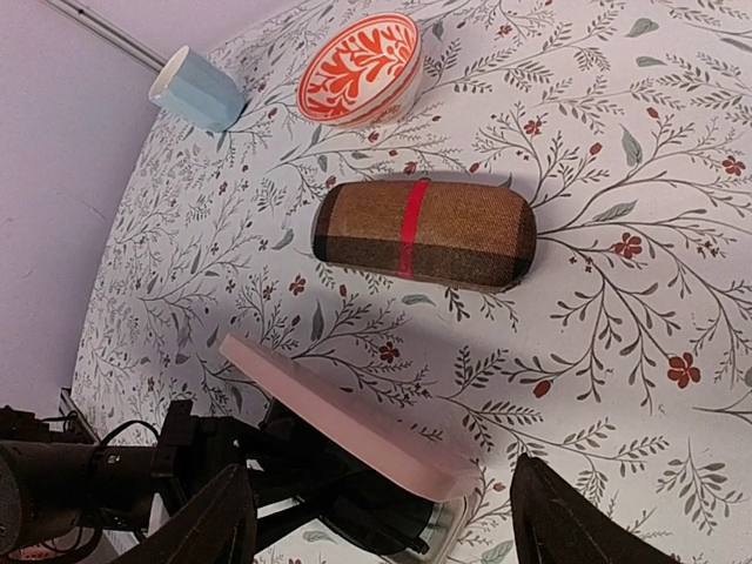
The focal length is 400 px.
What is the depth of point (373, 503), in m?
0.22
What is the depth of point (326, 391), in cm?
21.9
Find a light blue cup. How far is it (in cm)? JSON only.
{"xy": [192, 88], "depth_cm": 39.8}
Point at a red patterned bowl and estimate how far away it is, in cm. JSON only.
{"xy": [361, 81], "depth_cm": 33.0}
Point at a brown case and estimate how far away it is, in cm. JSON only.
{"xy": [474, 241], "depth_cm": 21.1}
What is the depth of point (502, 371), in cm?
21.7
